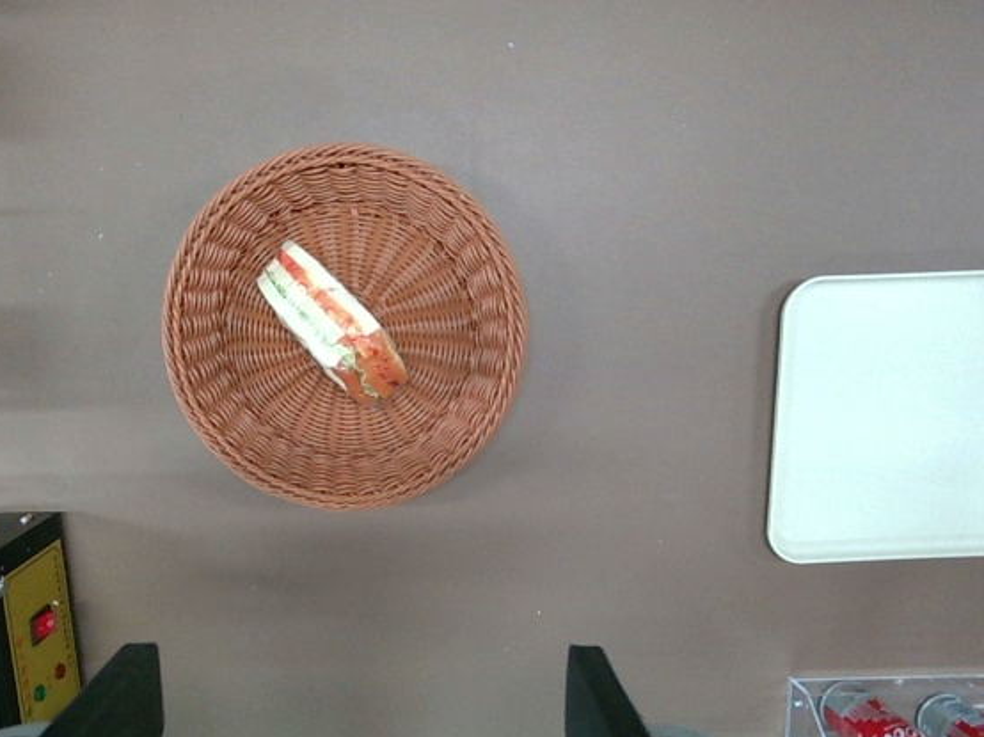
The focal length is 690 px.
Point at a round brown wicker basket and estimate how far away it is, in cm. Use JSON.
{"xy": [222, 409], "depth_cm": 58.9}
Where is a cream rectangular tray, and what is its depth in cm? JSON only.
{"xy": [888, 416], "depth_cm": 62.8}
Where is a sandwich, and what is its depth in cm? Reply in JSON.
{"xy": [331, 322], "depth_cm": 50.2}
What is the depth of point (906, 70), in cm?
57.3
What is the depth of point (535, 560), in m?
0.652
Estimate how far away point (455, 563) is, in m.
0.652
